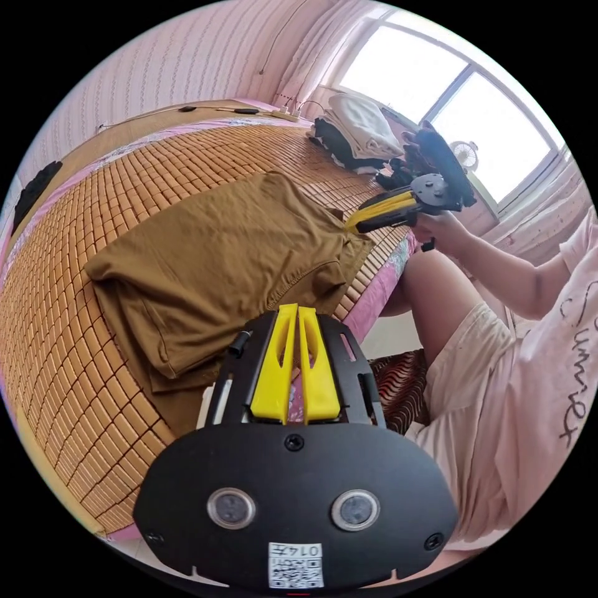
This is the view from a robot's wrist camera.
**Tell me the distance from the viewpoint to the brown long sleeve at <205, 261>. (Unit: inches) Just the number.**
10

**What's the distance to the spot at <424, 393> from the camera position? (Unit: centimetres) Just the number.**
31

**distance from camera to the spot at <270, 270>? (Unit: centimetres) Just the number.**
28

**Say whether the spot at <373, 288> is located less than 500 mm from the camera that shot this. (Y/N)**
Y

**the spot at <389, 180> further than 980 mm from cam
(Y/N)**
N

